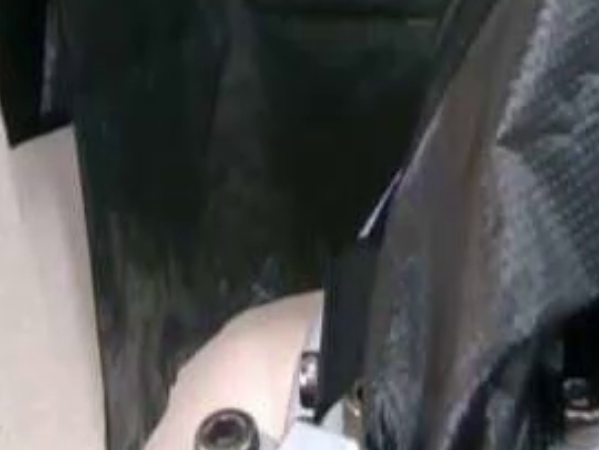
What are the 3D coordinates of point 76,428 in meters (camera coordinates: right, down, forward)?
(-0.119, 0.083, 0.402)

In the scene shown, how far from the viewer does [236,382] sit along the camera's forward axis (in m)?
0.440

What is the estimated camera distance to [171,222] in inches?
12.81

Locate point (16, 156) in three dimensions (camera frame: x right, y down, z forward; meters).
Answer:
(-0.134, -0.024, 0.357)

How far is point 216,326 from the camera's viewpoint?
39.6cm

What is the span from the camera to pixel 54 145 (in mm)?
365

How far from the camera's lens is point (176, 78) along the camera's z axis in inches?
13.19

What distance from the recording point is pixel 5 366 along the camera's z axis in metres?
0.376

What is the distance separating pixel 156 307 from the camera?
0.304 metres

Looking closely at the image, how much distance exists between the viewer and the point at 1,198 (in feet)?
1.174

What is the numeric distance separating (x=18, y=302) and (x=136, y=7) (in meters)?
0.150

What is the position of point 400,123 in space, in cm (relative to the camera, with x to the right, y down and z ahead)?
(6.0, -4.5, 41.7)

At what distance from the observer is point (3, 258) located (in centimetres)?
36.4
